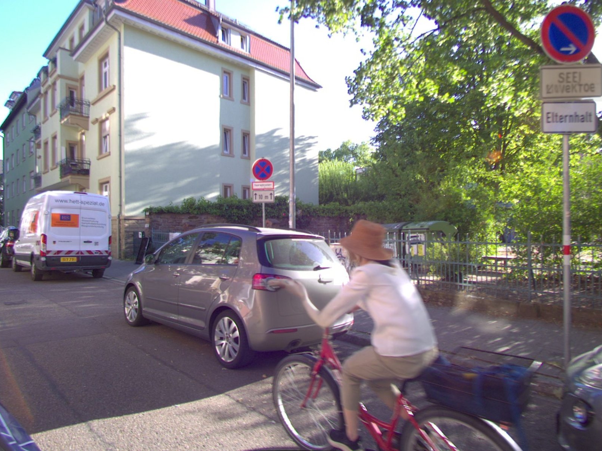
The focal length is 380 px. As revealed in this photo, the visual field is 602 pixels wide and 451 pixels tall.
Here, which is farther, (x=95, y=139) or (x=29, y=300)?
(x=95, y=139)

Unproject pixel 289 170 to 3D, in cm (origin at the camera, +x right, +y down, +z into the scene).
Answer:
(-28, -134, 940)

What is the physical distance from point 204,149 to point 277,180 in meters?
5.23

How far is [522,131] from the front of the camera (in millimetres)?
17270

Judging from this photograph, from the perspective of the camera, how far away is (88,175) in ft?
70.1

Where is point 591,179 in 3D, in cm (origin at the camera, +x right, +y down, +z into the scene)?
(541, -84, 712)

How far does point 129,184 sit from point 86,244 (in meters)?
7.14

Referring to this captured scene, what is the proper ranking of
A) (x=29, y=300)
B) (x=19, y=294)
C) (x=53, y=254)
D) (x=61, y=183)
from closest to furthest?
(x=29, y=300) → (x=19, y=294) → (x=53, y=254) → (x=61, y=183)

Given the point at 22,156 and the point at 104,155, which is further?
the point at 22,156

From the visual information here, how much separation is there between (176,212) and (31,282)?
6269 mm

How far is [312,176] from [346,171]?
4.25m

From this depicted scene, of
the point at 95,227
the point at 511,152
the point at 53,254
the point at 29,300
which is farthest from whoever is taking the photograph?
the point at 511,152

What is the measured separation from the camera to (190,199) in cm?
2027

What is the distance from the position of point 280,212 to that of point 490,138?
10227 mm

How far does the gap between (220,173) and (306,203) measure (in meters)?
5.27

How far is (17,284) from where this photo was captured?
10371mm

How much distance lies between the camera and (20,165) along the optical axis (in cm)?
3623

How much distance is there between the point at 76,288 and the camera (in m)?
9.65

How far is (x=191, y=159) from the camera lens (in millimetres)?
20365

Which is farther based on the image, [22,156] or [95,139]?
[22,156]

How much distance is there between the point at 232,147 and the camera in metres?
22.3

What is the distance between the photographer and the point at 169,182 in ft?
63.8

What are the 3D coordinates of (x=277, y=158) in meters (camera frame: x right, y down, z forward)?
(-1.57, -4.23, 24.27)
